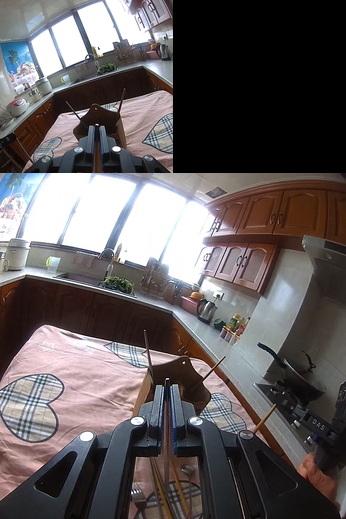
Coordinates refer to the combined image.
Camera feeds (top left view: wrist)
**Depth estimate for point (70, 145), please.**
0.434 metres.

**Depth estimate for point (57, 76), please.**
2.272 metres.

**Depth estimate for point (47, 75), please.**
2.545 metres.

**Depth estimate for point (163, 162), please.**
0.183 metres.

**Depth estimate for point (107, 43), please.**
1.971 metres.

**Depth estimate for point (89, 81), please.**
1.500 metres.

